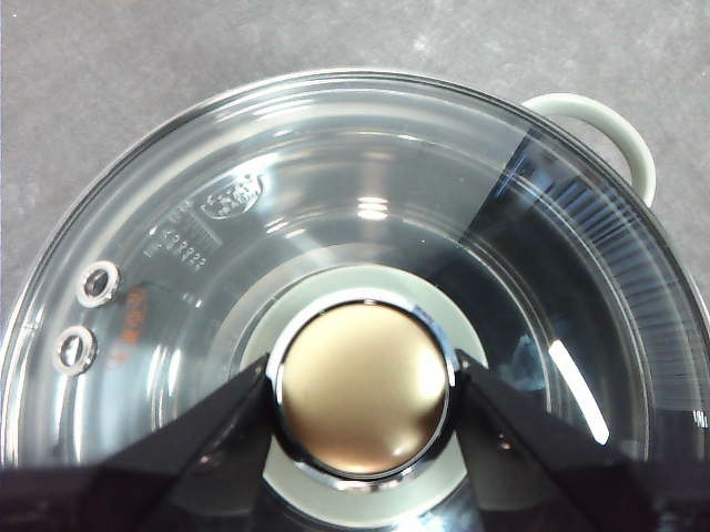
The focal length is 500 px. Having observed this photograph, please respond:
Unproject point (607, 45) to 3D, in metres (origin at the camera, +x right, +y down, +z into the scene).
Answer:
(0.177, -0.161, 0.368)

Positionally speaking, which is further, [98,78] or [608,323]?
[98,78]

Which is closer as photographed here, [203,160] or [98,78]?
[203,160]

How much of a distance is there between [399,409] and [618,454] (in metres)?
0.043

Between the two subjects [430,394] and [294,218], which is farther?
[294,218]

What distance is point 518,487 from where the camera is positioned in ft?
0.281

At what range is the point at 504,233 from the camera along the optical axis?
17.9 cm

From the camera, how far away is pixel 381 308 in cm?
11.2

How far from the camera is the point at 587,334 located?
0.559 feet

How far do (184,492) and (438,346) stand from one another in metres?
0.059

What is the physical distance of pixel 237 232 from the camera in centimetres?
17.9

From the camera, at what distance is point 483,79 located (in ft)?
1.182

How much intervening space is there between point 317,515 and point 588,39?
0.378 metres

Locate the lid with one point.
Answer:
(334, 166)

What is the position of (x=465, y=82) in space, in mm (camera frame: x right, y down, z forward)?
(73, -131, 360)

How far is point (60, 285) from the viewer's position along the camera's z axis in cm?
16.3

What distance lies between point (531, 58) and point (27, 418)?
366 mm

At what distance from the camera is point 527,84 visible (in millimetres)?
359
